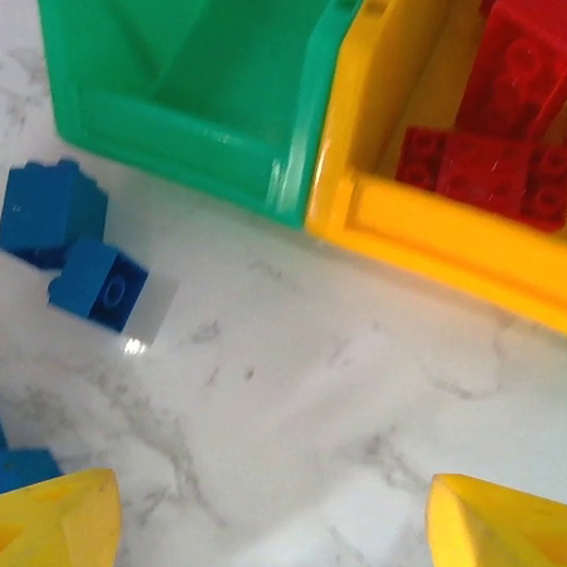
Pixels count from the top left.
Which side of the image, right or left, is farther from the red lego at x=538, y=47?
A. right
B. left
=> B
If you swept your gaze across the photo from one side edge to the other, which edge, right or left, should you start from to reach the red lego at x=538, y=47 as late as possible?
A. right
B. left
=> B
